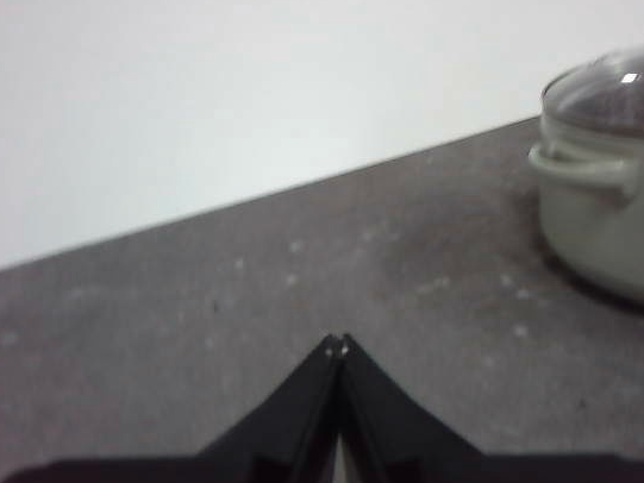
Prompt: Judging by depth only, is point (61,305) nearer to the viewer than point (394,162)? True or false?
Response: True.

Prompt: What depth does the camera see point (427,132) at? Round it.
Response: 80 cm.

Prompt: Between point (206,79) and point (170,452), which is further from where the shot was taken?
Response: Point (206,79).

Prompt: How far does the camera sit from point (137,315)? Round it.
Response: 54 cm.

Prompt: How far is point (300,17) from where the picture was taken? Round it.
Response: 70 cm.

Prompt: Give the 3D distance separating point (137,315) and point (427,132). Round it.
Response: 49 cm.

